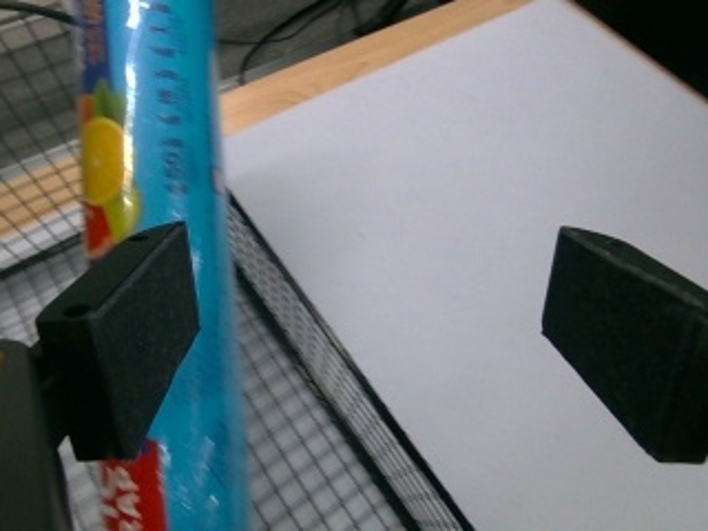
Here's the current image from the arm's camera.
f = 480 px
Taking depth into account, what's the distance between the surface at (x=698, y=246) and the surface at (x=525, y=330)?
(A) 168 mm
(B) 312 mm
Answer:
(A)
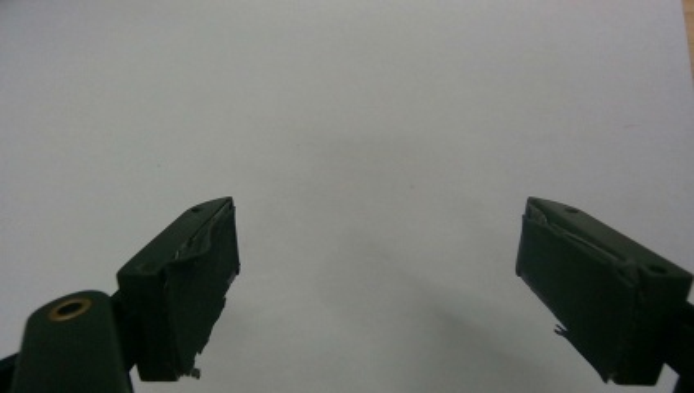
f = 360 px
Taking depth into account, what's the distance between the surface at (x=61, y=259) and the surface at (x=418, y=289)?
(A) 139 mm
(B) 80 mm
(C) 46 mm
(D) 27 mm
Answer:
(A)
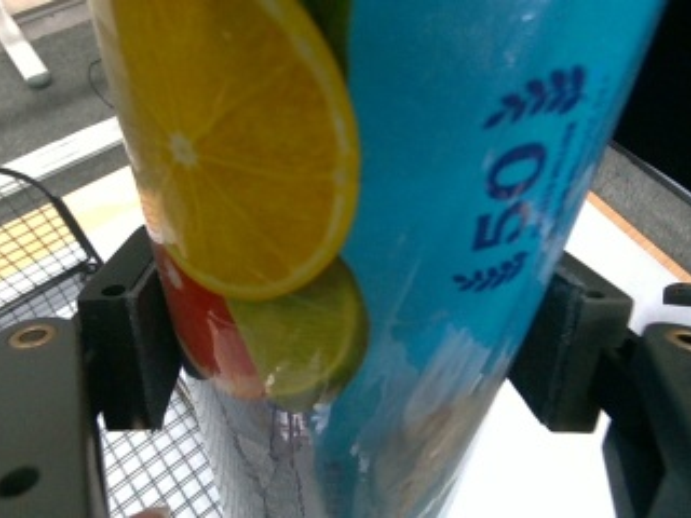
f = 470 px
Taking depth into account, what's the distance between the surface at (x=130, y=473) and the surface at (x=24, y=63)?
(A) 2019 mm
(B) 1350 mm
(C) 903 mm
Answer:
(B)
